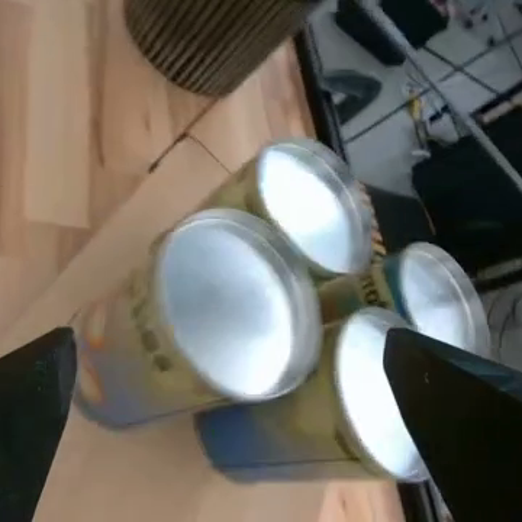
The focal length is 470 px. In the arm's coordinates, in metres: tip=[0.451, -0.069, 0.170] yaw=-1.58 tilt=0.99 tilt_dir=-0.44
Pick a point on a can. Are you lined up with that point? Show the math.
Can: at (199, 340)
Where the gripper would land, going straight down: (34, 437)
Offset right in the picture ≈ 0.010 m
Offset up in the picture ≈ 0.012 m
Picture right, in the arm's axes = (cos(yaw), sin(yaw)) = (cos(-1.58), sin(-1.58)) = (-0.009, -1.000)
Picture up, in the arm's axes = (-sin(yaw), cos(yaw)) = (1.000, -0.009)
Move = offset right × picture right + offset up × picture up = 0.010 × (-0.009, -1.000) + 0.012 × (1.000, -0.009) = (0.012, -0.010) m
Target = tip + move = (0.451, -0.069) + (0.012, -0.010) = (0.463, -0.079) m
Distance to move = √(0.012² + (-0.010)²) = 0.016 m
Lined up (within 0.02 m)? 0.016 < 0.02, so yes
